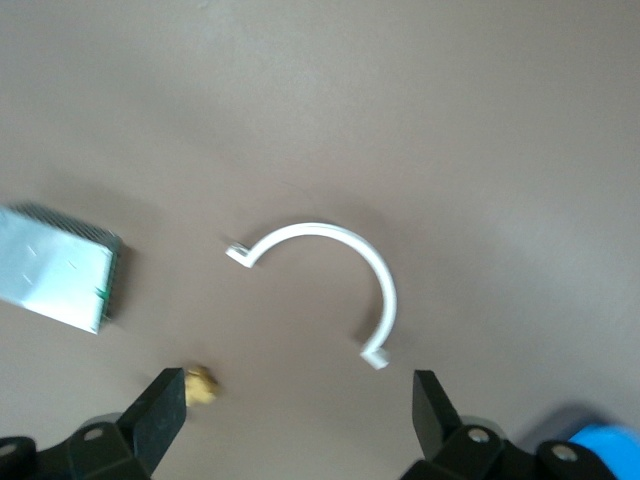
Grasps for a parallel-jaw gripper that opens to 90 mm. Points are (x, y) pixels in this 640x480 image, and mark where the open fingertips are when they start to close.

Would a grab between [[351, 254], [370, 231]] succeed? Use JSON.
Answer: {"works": true}

